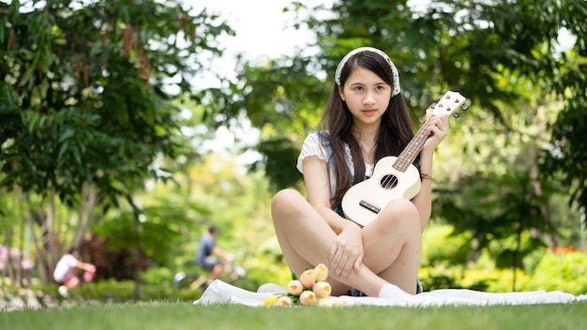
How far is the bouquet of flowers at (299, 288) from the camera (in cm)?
277.3
